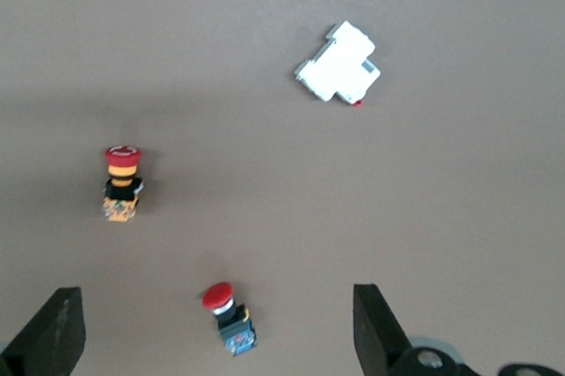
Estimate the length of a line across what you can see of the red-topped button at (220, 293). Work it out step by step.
True size ≈ 3.7 cm
Opposite edges: (206, 308), (229, 284)
Apparent size = sqrt((229 - 206)^2 + (308 - 284)^2) = 33 px
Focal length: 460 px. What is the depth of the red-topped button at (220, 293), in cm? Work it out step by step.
Distance from the camera = focal length * true size / apparent size = 460 * 3.7 / 33 = 51.6 cm
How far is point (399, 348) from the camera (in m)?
0.114
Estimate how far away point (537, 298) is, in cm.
57.2
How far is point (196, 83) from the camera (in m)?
0.507
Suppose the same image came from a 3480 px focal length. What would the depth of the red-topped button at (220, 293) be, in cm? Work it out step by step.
Distance from the camera = focal length * true size / apparent size = 3480 * 3.7 / 33 = 390.2 cm
